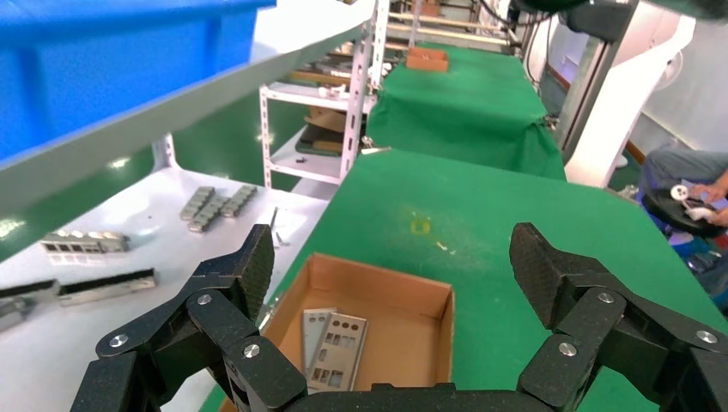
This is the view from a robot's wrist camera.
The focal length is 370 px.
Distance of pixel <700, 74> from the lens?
Around 2.50 metres

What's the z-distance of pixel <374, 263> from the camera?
Around 0.54 metres

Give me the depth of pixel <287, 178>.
Around 2.11 metres

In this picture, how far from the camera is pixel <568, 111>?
Around 1.74 metres

